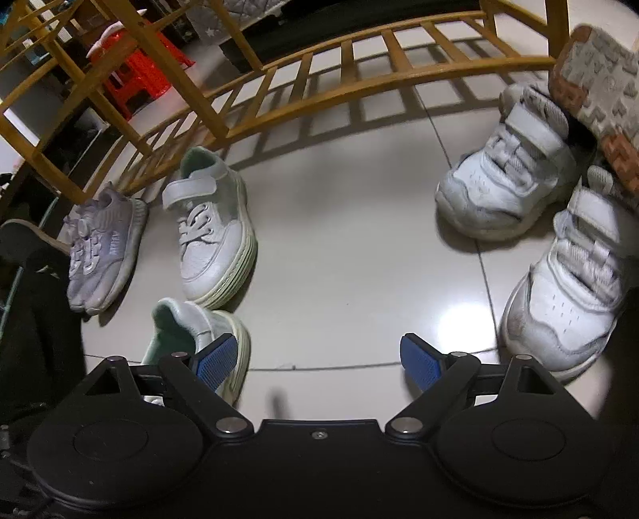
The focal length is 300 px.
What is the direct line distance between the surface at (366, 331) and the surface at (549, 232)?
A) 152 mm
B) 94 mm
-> A
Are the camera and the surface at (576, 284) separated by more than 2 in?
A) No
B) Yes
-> B
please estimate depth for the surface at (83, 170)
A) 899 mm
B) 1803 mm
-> A
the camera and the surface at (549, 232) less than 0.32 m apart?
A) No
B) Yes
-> B
